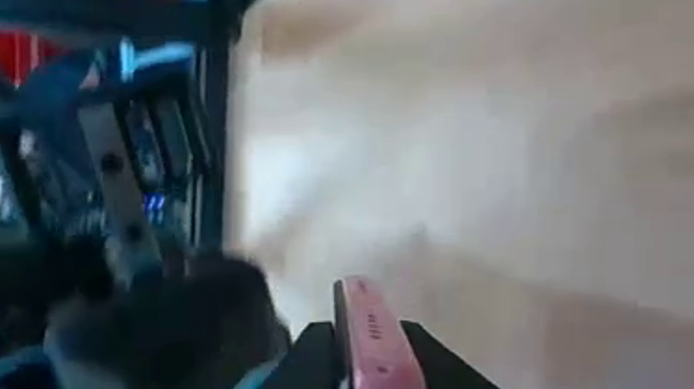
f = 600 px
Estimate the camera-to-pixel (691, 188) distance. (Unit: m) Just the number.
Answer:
0.126
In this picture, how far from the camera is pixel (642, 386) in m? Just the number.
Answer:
0.132
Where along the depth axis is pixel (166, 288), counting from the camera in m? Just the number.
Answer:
0.169
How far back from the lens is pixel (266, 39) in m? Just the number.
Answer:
0.476
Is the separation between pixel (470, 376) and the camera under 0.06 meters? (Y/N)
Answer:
N
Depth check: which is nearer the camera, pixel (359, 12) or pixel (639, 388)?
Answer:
pixel (639, 388)
